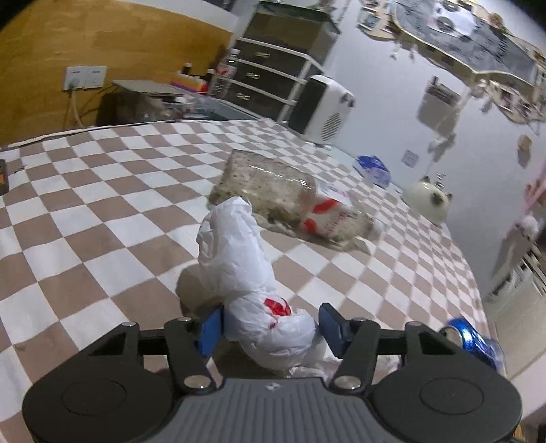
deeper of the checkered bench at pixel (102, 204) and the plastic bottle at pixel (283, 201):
plastic bottle
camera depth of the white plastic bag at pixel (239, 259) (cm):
13.6
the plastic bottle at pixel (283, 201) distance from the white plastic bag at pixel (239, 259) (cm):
16.5
